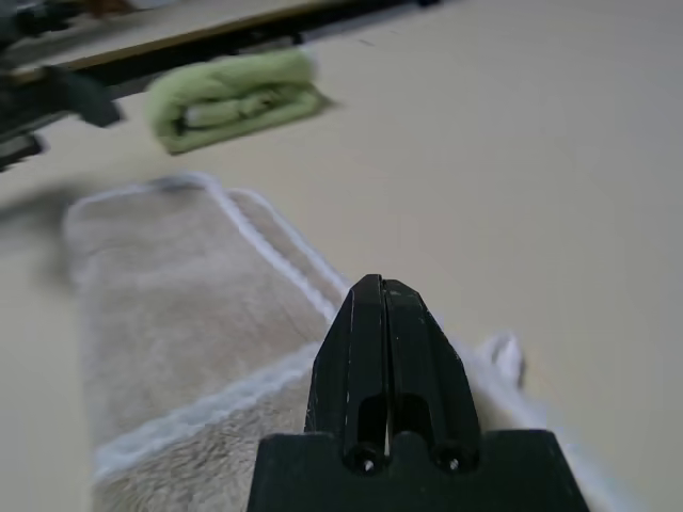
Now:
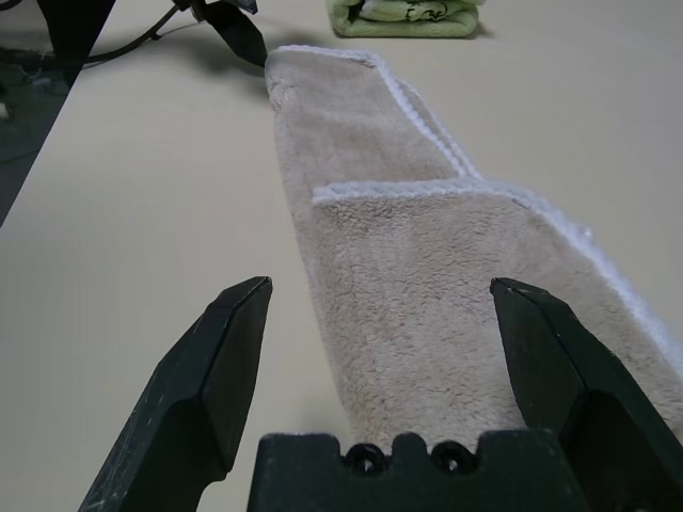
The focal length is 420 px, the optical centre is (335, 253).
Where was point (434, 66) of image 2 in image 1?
[280, 161]
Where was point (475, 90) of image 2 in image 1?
[330, 177]
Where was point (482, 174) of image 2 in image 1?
hidden
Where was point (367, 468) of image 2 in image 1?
on the gripper
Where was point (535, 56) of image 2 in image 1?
[387, 114]
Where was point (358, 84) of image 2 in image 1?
[189, 215]
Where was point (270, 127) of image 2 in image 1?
[73, 318]
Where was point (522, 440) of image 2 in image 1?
on the gripper
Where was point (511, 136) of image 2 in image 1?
[382, 229]
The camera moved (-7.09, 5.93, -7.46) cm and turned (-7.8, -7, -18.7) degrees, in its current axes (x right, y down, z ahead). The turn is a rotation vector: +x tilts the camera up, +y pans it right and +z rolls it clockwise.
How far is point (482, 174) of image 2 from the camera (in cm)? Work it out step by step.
In image 1: hidden, so can't triangulate
Estimated depth ≈ 29.6 cm
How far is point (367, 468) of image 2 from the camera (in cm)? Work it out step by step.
In image 1: it moves with the camera, so can't triangulate
Estimated depth ≈ 6.3 cm
